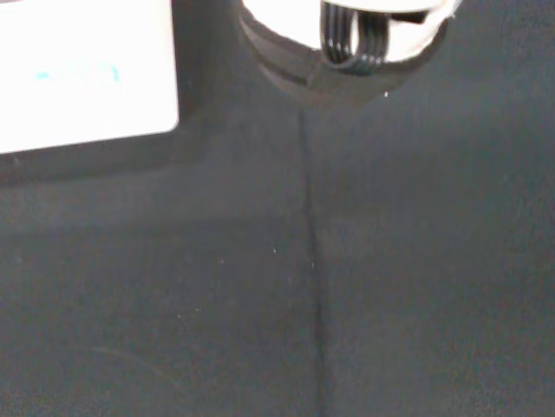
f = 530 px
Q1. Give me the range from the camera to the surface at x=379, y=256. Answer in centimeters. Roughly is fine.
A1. 27 cm.

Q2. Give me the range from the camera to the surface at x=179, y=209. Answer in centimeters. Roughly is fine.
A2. 28 cm.

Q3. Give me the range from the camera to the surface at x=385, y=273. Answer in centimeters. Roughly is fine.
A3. 26 cm.

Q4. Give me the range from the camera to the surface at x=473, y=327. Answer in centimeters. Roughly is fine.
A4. 25 cm.

